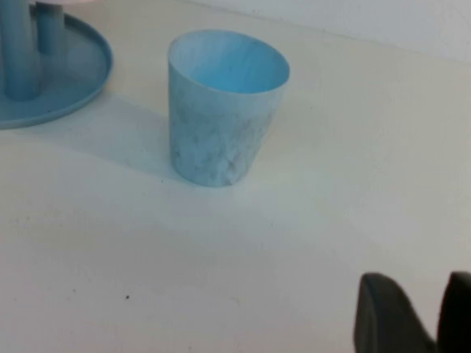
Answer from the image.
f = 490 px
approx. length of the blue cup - 0.109 m
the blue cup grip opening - 0.070 m
